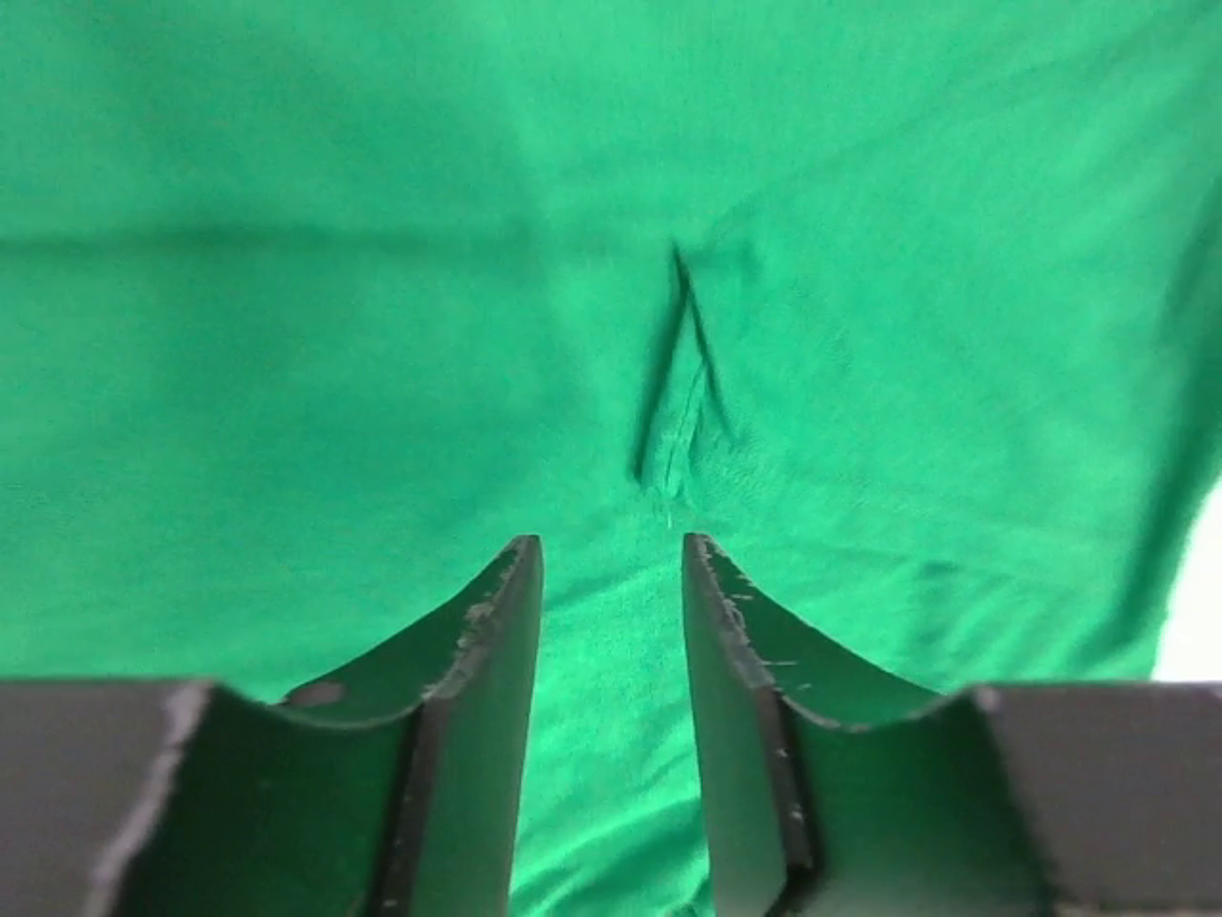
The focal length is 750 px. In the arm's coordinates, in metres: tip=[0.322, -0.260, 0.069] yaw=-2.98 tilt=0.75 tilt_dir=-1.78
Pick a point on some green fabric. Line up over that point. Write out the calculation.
Green fabric: pixel (837, 285)
Spot straight below the gripper: (537, 481)
Error right in the picture: about 0.091 m
Error up in the picture: about 0.052 m
Picture right, in the arm's axes = (cos(yaw), sin(yaw)) = (cos(-2.98), sin(-2.98)) = (-0.987, -0.161)
Picture up, in the arm's axes = (-sin(yaw), cos(yaw)) = (0.161, -0.987)
Move = error right * picture right + error up * picture up = 0.091 * (-0.987, -0.161) + 0.052 * (0.161, -0.987) = (-0.081, -0.066) m
Target = tip + move = (0.322, -0.260) + (-0.081, -0.066) = (0.241, -0.326) m
Length of the move = sqrt((-0.081)^2 + (-0.066)^2) = 0.104 m
Lined up already (within 0.02 m)? 0.104 >= 0.02, so no
